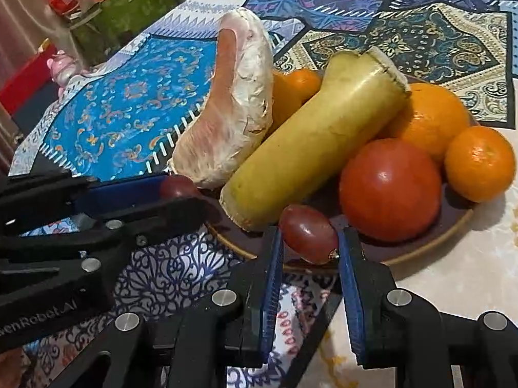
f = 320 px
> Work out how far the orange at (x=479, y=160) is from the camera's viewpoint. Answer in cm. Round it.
Approx. 13 centimeters
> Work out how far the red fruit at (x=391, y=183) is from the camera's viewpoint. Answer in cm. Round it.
Approx. 13 centimeters
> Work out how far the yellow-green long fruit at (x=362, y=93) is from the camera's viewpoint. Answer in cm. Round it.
Approx. 14 centimeters
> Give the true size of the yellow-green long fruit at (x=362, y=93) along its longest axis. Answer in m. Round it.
Approx. 0.11 meters
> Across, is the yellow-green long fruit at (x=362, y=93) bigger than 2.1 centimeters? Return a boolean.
True
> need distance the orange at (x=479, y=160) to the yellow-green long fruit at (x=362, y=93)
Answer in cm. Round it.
Approx. 6 centimeters
